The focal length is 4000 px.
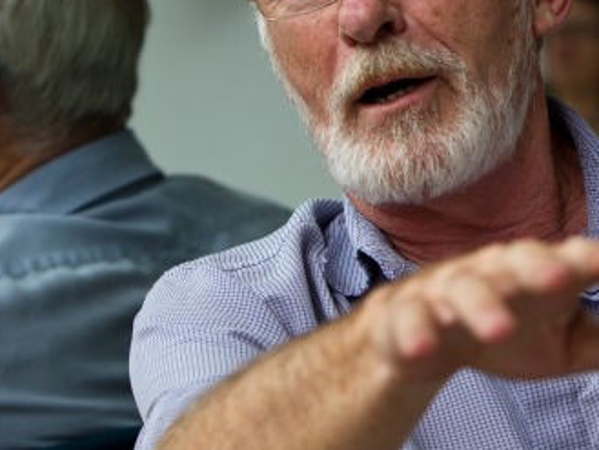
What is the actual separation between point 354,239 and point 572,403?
368 millimetres

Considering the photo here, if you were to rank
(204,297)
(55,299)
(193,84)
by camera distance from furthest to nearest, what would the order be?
(193,84) → (55,299) → (204,297)

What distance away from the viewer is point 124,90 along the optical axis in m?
5.48

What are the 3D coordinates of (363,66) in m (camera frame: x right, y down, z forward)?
(0.06, -0.15, 3.83)

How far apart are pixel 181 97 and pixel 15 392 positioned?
807 cm

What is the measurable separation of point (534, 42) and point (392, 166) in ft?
1.56

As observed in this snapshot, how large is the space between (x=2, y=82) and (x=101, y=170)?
0.18m

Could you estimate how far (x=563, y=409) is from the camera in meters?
3.55

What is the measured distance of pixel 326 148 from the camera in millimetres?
3885

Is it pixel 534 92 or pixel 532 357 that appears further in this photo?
pixel 534 92

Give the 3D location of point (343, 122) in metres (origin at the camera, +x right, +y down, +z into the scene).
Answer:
(0.04, -0.10, 3.85)

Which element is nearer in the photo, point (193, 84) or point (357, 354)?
point (357, 354)

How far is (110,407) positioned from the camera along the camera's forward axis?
486 cm

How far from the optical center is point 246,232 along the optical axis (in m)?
5.40

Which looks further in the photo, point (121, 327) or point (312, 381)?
point (121, 327)

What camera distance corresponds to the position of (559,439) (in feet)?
11.6

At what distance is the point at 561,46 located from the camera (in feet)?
35.0

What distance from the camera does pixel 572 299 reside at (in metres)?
2.28

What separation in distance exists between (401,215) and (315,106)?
0.45 feet

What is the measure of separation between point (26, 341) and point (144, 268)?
1.00 ft

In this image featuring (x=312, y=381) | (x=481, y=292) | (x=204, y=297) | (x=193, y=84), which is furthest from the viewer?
(x=193, y=84)

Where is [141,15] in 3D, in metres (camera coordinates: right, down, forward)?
(-0.22, -0.29, 5.56)

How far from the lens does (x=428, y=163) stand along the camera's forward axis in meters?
3.81
